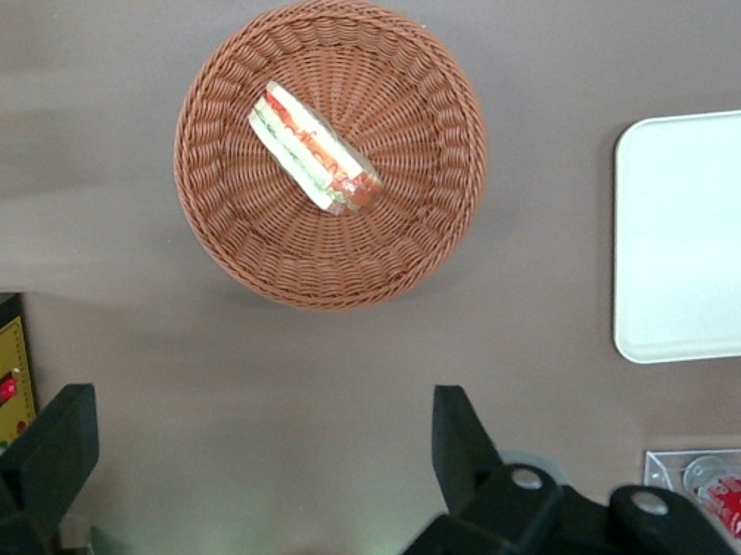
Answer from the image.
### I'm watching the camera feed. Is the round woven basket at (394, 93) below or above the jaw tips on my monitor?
above

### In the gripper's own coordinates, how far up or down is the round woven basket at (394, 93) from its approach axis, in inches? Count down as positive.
-3.9

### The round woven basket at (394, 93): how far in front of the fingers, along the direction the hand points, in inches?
16.6

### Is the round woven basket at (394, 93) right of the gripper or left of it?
right

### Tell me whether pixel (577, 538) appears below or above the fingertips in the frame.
below

